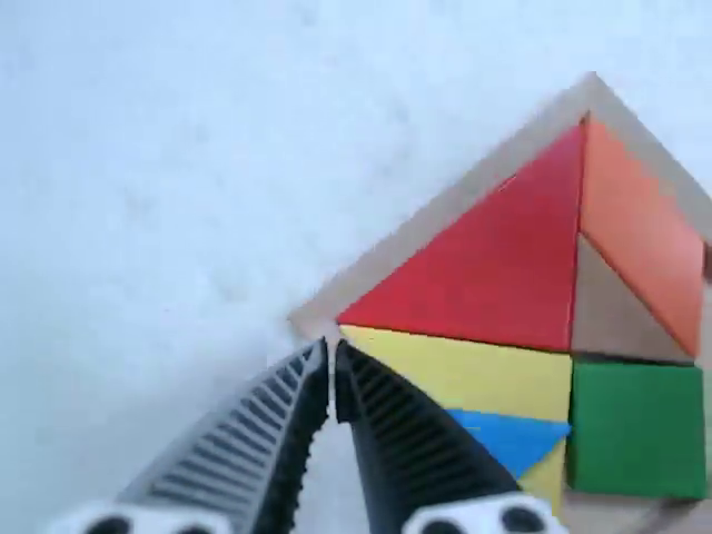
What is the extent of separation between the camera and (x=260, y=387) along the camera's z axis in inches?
4.34

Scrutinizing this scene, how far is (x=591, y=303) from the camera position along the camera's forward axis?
138mm

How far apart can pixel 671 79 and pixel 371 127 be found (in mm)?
83

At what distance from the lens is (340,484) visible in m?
0.144

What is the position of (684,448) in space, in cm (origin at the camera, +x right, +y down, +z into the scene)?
(8.9, 4.9, 13.2)

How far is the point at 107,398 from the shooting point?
15.0 centimetres

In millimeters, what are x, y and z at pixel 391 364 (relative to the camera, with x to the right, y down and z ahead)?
(13, 29, 140)

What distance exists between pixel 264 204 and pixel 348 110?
0.037m

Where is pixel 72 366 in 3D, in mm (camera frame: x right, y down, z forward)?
(-81, 31, 151)

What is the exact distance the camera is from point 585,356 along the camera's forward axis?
137 millimetres

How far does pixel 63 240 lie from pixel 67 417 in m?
0.053

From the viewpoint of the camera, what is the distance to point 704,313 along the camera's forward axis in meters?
0.140

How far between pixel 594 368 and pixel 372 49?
0.109 metres

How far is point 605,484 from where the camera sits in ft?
0.433

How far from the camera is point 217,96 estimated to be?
0.500 ft

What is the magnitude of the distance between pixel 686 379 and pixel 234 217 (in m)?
0.132

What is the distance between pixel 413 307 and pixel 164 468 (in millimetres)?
76

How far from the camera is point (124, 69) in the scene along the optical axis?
0.155 meters
